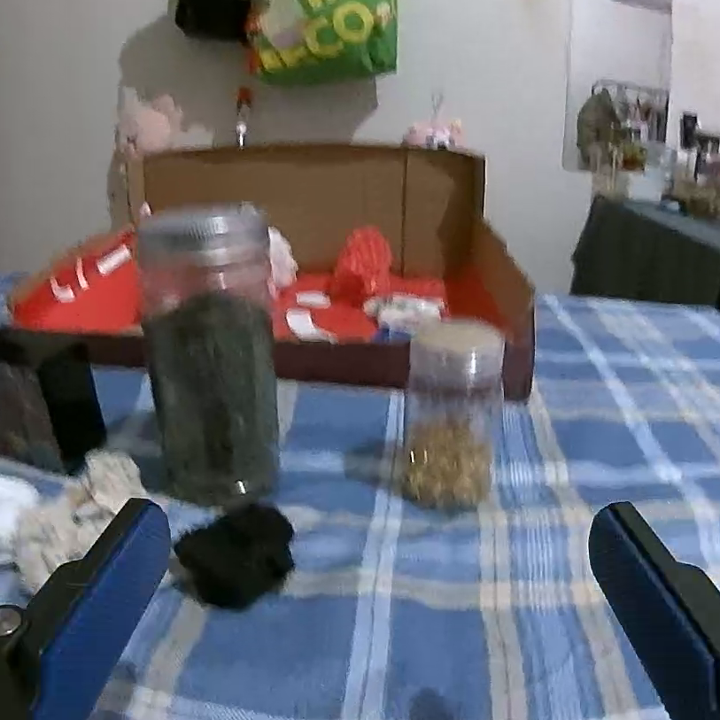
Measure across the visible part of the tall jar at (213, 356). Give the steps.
Physical size ≈ 5.2 cm
Endpoints: (150, 360), (272, 354)
Size in pixels = √((272 - 150)² + (360 - 354)²) = 122 px
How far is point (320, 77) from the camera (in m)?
1.139
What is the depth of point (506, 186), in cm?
134.1
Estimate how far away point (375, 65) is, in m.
1.100
